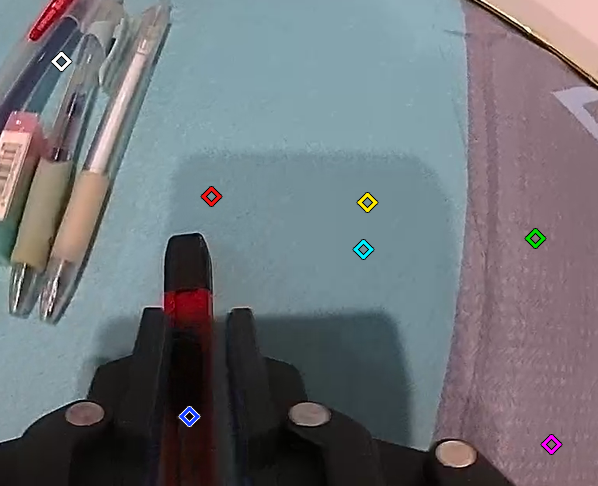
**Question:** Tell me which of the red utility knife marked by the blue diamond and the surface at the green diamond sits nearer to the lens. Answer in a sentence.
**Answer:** From the camera's viewpoint, the closer of the red utility knife marked by the blue diamond and the surface at the green diamond is the red utility knife marked by the blue diamond.

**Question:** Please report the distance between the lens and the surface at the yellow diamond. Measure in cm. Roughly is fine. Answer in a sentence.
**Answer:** The surface at the yellow diamond appears at a camera distance of 16cm.

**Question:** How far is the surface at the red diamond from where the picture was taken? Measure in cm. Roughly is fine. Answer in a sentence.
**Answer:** From where the picture was taken, the surface at the red diamond is about 15cm away.

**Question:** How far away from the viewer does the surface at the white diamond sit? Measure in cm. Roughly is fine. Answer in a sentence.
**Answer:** Relative to the camera, the surface at the white diamond sits at a depth of 16cm.

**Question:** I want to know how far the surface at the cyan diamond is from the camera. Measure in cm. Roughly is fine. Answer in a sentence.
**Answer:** In camera coordinates, the surface at the cyan diamond has a depth of 16cm.

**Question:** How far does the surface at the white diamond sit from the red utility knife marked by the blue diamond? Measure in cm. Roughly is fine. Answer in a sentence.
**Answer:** A straight line from the red utility knife marked by the blue diamond to the surface at the white diamond would be 14cm long.

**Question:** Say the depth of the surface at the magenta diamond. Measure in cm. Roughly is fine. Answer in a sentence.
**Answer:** The surface at the magenta diamond has a depth from the camera of 14cm.

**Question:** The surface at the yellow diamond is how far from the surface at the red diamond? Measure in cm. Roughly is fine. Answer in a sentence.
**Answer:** A string stretched from the surface at the red diamond to the surface at the yellow diamond would measure 5cm.

